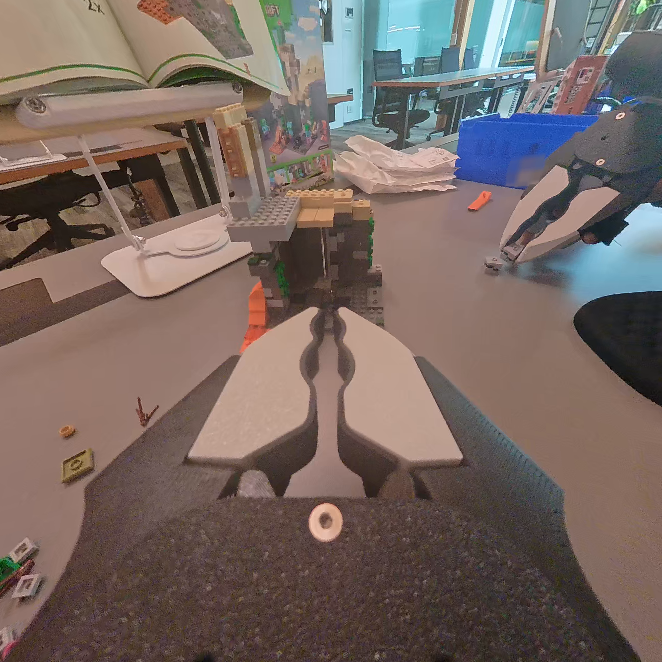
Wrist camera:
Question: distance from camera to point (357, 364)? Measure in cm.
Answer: around 9.1 centimeters

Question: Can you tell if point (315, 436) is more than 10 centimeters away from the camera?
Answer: no

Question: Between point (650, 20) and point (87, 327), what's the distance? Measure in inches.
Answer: around 231.8 inches

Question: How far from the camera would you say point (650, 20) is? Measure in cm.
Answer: around 311.0 centimeters

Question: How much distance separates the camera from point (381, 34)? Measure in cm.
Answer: around 468.3 centimeters

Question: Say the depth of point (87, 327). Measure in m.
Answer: around 0.286 meters

